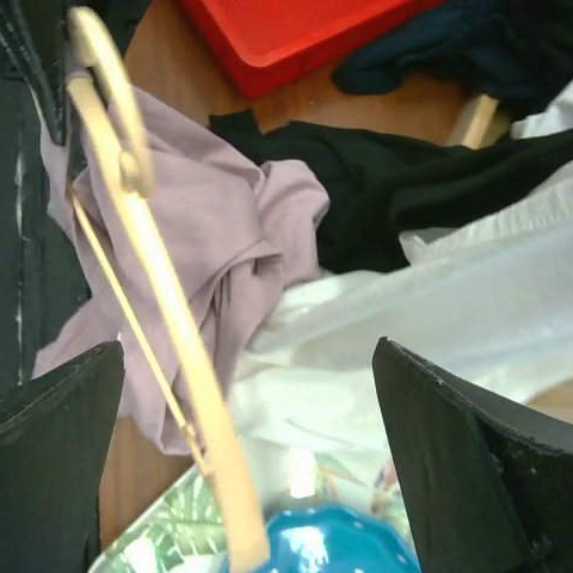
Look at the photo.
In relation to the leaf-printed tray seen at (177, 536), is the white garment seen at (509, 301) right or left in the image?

right

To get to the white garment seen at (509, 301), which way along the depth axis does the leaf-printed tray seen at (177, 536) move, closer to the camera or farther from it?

closer

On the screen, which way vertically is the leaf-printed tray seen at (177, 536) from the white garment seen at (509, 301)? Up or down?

down

